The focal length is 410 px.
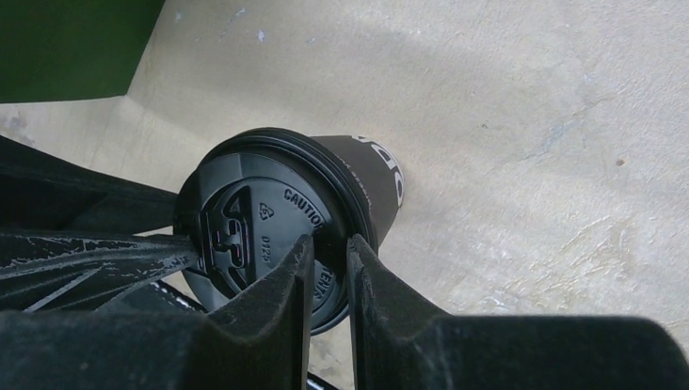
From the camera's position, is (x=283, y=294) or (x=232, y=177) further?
(x=232, y=177)

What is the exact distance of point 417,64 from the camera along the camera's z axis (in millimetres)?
235

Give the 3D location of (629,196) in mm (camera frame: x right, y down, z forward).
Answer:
(145, 1, 210)

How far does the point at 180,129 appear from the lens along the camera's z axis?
31.5 centimetres

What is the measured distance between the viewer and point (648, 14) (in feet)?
0.623

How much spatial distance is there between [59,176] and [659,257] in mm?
274

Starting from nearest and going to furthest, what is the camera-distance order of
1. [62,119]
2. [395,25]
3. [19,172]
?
[19,172]
[395,25]
[62,119]

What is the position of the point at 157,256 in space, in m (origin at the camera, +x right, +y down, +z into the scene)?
(-0.069, 0.023, 0.149)

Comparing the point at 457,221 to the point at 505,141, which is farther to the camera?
the point at 457,221

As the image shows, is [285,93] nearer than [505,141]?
No

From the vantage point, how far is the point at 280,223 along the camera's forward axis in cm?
15.6

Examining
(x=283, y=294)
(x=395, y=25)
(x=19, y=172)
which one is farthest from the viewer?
(x=395, y=25)

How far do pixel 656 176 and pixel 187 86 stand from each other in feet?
0.975

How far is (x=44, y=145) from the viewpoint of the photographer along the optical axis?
1.276 ft

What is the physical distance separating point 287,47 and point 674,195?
0.228 meters

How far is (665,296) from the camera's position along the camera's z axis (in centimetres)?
21.4

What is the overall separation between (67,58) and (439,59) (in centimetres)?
23.4

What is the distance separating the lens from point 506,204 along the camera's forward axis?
0.235 metres

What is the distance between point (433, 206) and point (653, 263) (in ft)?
0.382

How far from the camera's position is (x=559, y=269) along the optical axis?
0.760 ft

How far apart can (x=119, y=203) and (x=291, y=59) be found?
0.495 feet

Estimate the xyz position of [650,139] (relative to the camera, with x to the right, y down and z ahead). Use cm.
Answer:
(14.9, -2.7, 20.1)

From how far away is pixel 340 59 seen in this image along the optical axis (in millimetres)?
252
